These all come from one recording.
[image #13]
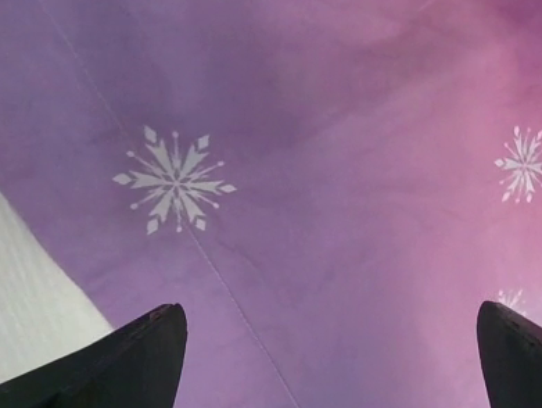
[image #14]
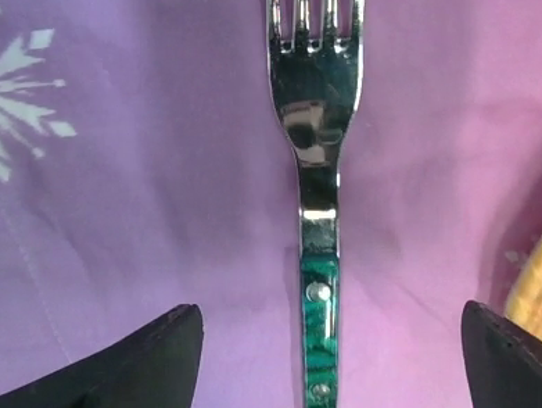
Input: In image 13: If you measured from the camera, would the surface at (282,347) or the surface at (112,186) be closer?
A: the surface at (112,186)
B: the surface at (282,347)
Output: A: the surface at (112,186)
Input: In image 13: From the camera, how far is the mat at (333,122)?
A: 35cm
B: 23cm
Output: B: 23cm
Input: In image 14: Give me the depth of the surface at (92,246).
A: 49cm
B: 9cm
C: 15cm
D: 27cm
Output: C: 15cm
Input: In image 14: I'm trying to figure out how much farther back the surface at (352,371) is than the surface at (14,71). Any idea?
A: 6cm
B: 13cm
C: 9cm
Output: A: 6cm
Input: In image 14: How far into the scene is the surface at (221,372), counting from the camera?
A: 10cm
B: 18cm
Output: B: 18cm
